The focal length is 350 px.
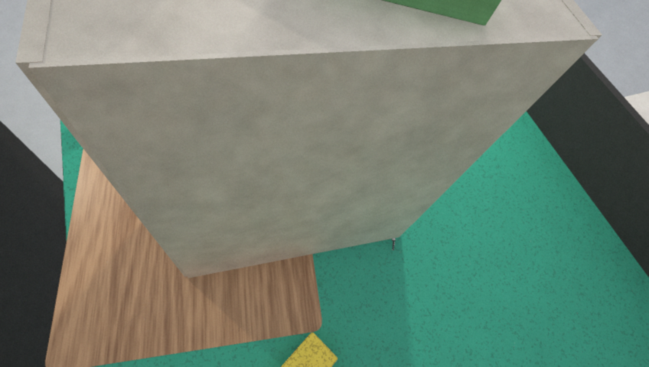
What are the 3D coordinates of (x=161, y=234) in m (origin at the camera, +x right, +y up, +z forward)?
(-0.187, -0.059, 0.408)

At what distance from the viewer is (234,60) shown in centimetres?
21.2

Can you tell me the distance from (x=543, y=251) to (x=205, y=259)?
2.136 feet

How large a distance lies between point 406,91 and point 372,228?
1.134 ft

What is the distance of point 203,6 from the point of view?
22.6cm

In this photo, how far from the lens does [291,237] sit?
529 mm

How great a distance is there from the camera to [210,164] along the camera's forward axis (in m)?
0.304

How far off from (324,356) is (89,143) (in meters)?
0.447

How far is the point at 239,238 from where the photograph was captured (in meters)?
0.482

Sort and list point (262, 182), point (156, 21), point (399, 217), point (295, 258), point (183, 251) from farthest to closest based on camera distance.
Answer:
point (295, 258) → point (399, 217) → point (183, 251) → point (262, 182) → point (156, 21)

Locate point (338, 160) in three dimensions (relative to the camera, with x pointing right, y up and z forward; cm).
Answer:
(1.4, 2.3, 35.4)

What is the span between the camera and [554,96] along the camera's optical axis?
82.5cm

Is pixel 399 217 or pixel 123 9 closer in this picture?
pixel 123 9

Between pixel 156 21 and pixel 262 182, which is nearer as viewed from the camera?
pixel 156 21

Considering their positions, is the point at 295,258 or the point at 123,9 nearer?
the point at 123,9

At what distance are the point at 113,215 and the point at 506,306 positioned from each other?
0.722m

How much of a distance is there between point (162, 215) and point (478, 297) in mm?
562

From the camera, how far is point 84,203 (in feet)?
2.030

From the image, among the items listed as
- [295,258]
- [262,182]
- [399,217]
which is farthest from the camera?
[295,258]

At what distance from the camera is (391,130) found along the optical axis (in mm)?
326

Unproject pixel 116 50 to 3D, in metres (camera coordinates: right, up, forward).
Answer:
(-0.117, 0.074, 0.199)

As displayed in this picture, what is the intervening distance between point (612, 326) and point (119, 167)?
849mm

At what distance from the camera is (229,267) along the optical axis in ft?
1.930
